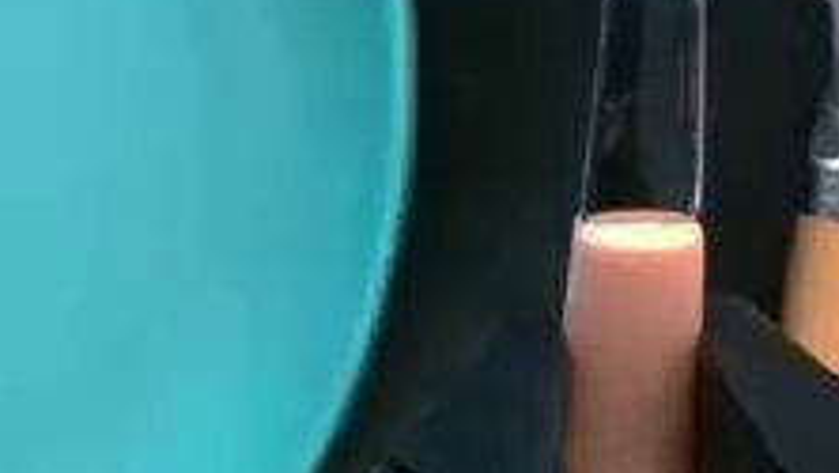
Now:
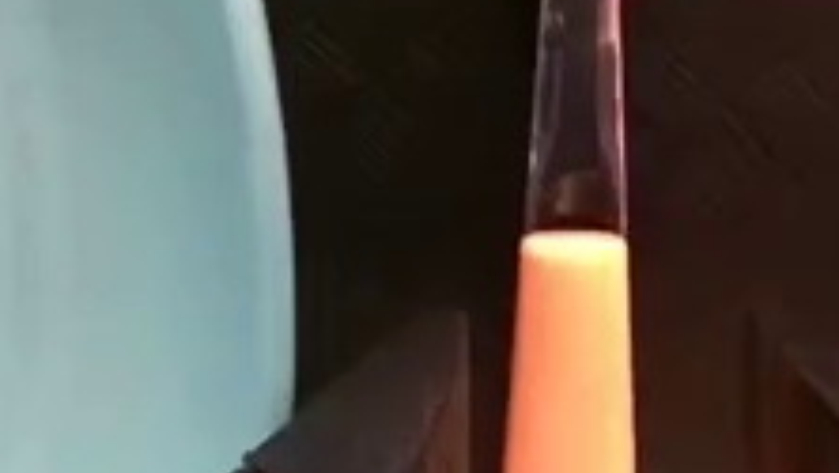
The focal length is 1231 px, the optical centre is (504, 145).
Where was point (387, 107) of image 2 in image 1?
[470, 101]
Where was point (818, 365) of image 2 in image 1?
on the gripper
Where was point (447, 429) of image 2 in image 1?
on the gripper
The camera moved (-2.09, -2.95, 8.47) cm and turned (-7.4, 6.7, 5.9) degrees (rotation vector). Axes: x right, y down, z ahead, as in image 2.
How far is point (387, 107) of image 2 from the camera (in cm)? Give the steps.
In image 1: (470, 101)
Lens distortion: small
Without the rotation = (470, 101) rotated by (7.4, -6.7, -5.9) degrees = (311, -50)
Disparity in y = -50 - 107 = -157 px
Pixels from centre = -50 - 145 = -195 px
Depth = (focal length · move down - pixels from centre · move ahead) / disparity = (1231 · (-2.95) - (-195) · 8.47) / (-157) = (-3631.45 - (-1651.65)) / (-157) = -1979.8 / (-157) = 12.6 cm
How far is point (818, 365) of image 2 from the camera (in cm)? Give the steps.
In image 1: it moves with the camera, so can't triangulate
Depth by eye ≈ 9.1 cm
